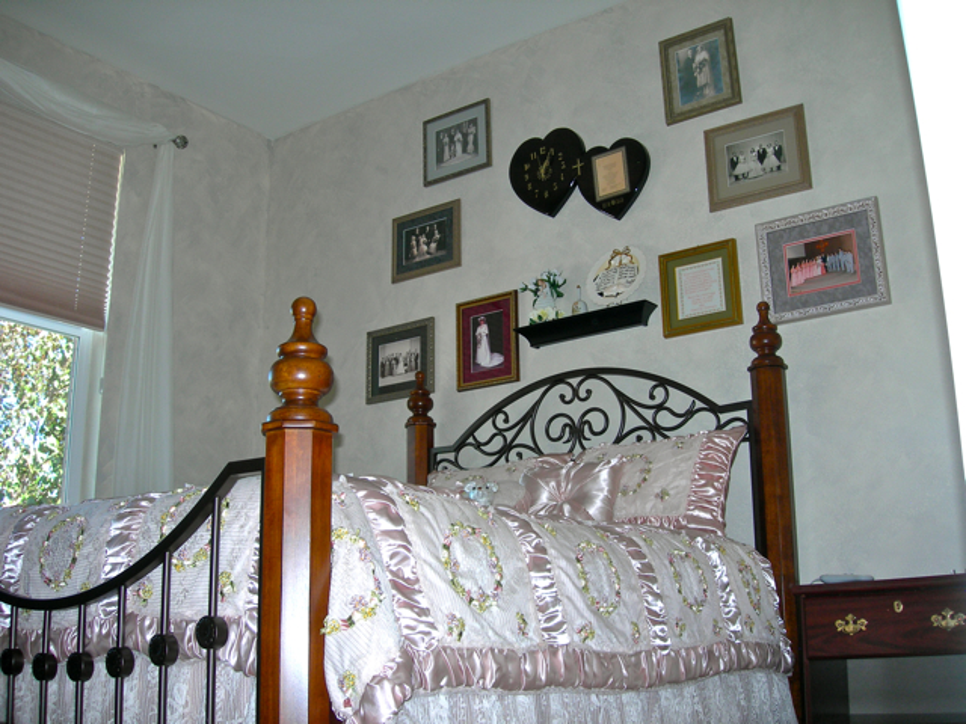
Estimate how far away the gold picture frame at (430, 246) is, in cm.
473.8
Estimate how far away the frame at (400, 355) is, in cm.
482.8
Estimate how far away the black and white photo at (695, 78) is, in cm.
419.3
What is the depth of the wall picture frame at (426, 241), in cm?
473.8
